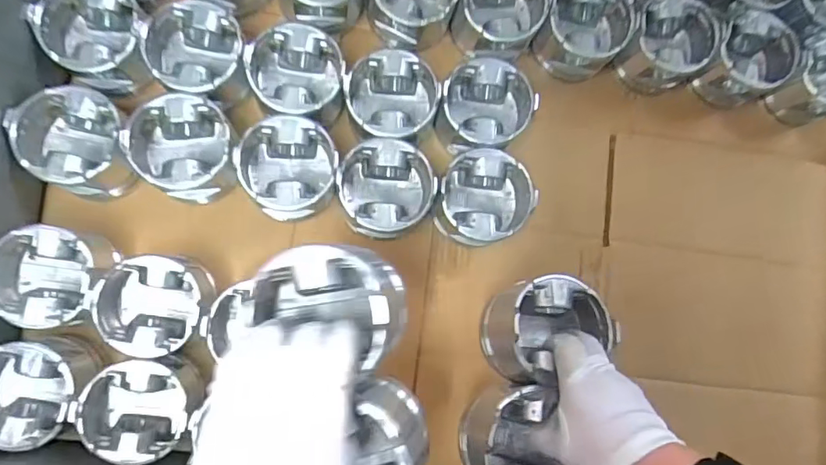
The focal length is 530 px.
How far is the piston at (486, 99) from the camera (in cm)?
62.0
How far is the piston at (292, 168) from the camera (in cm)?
56.8
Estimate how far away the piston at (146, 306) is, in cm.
55.4
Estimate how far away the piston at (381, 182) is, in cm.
58.0
